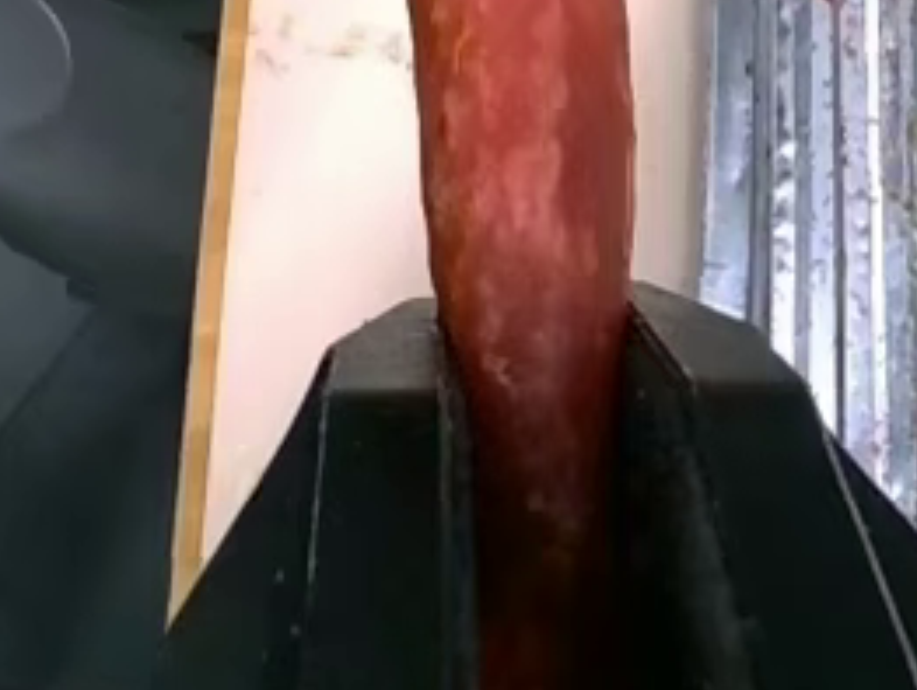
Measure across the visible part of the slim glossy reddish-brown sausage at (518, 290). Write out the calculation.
Real size ≈ 1.2 cm
Opposite edges: (439, 296), (628, 284)
Size in the image = √((628 - 439)² + (296 - 284)²) = 189 px
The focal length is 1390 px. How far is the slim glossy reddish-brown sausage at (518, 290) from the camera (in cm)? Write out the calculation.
Distance = focal length · real size / size in the image = 1390 · 1.2 / 189 = 8.8 cm
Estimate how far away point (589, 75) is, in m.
0.089
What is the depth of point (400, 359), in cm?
8.4
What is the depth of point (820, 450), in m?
0.072
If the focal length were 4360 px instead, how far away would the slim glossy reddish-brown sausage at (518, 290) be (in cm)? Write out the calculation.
Distance = focal length · real size / size in the image = 4360 · 1.2 / 189 = 27.7 cm
